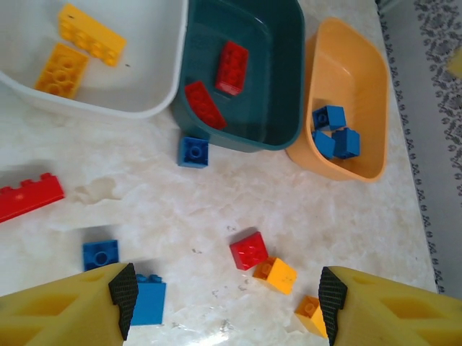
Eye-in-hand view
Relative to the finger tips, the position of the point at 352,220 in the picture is higher.
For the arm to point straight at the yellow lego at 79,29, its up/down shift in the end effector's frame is 80 mm up.
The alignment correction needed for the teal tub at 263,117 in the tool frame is 51 mm right and 33 mm down.
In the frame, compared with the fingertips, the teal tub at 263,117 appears higher.
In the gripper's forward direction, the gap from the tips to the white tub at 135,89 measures 270 mm.
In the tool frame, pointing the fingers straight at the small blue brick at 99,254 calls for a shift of 122 mm left and 113 mm down.
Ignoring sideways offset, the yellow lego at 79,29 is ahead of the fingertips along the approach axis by 247 mm.
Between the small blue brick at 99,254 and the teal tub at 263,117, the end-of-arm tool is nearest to the small blue brick.
